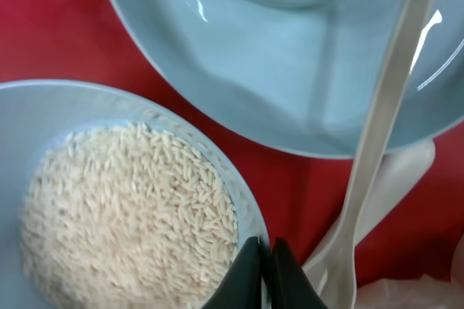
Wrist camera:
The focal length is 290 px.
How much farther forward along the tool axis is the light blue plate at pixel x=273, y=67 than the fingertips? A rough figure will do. 6 centimetres
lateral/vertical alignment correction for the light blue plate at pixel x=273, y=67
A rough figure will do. Right by 0 centimetres and up by 5 centimetres
